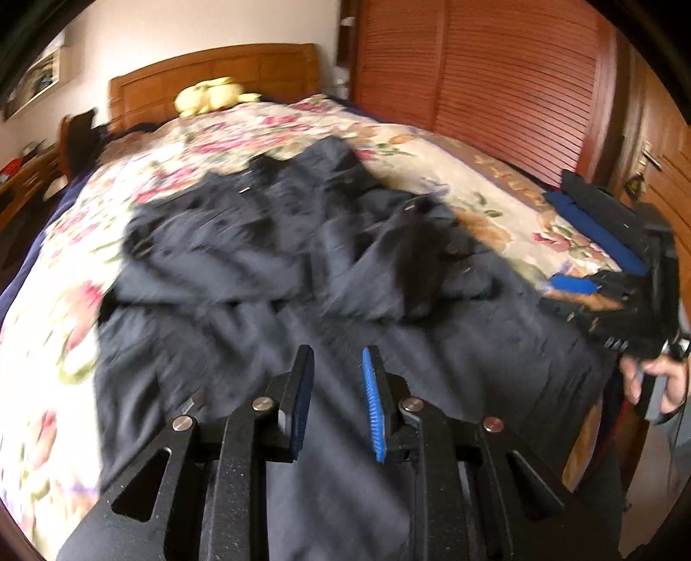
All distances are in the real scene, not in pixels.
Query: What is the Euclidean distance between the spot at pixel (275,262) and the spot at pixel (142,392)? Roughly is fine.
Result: The distance from the spot at pixel (275,262) to the spot at pixel (142,392) is 0.19 m.
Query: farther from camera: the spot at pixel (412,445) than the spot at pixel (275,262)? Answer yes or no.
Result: no
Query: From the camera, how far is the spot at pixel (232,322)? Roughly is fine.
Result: Relative to the camera, the spot at pixel (232,322) sits at a depth of 0.23 m.
